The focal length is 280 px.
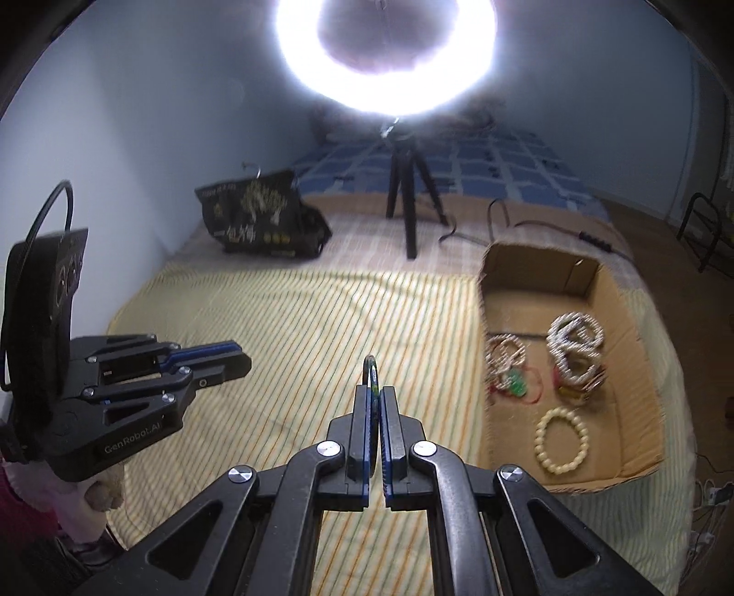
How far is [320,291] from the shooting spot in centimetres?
37.2

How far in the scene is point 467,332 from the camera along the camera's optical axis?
0.300 m

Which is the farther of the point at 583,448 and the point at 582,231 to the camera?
the point at 582,231

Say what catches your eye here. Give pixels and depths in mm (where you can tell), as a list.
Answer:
- cardboard box [500, 262]: 309 mm
- thin bangle [370, 367]

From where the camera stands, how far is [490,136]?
930 millimetres

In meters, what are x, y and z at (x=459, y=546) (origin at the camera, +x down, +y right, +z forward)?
(0.048, 0.019, 0.043)

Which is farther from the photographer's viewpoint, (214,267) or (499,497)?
(214,267)

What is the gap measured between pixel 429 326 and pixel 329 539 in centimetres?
24.1

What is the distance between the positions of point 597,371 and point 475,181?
1.838ft

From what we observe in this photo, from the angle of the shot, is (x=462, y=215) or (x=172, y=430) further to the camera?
(x=462, y=215)

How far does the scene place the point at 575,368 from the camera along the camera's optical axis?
0.237 meters

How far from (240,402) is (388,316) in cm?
19.7

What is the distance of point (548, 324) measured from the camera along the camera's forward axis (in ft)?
0.918

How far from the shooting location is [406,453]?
81mm

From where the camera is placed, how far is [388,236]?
1.470 ft

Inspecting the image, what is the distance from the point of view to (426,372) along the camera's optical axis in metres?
0.275

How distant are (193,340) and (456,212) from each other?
48.7 cm

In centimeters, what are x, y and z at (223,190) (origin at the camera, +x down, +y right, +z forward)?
(-21.4, -24.4, 39.1)
